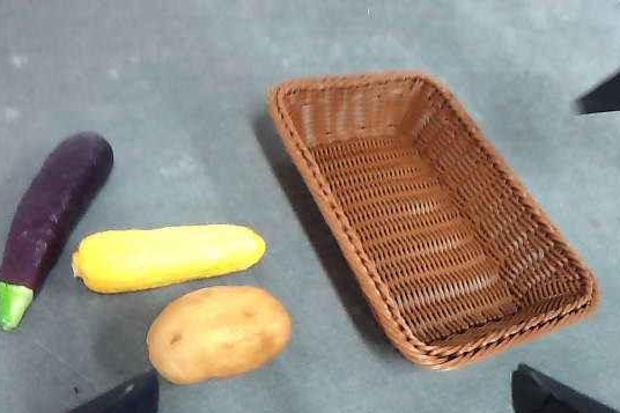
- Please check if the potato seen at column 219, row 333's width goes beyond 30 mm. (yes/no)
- yes
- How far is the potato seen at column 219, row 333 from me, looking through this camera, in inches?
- ~12.9 in
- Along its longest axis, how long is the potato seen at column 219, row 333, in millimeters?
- ~93 mm
